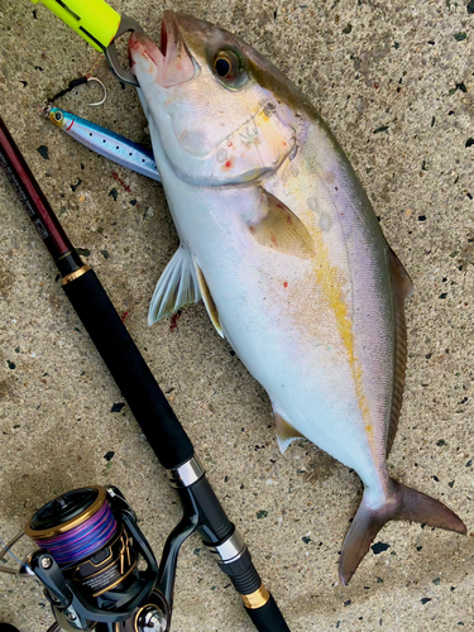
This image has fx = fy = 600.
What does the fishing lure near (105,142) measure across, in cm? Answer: About 1.7 cm, judging by the image.
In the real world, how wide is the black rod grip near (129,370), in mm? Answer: Looks like 24 mm.
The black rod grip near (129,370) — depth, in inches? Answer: Around 16.4 in.
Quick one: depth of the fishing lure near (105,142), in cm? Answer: That's 41.1 cm.
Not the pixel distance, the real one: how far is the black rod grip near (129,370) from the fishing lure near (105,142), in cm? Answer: roughly 15.8 cm
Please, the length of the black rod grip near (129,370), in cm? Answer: Roughly 14.8 cm at its longest.
